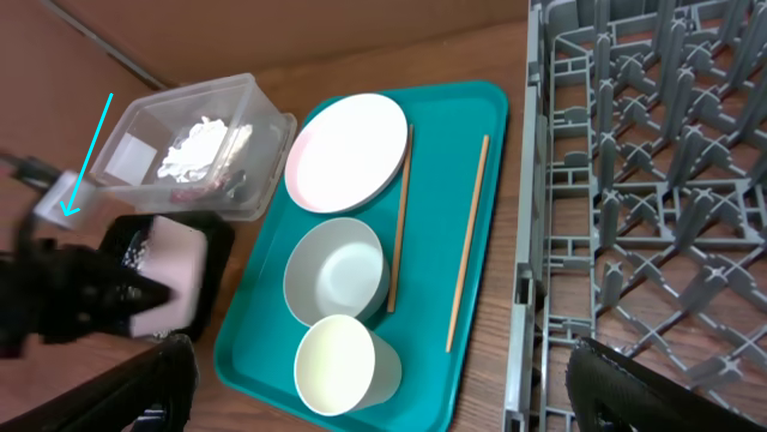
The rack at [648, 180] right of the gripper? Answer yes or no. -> yes
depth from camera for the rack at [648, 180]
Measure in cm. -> The distance between the camera and the rack at [648, 180] comes out to 34.6 cm.
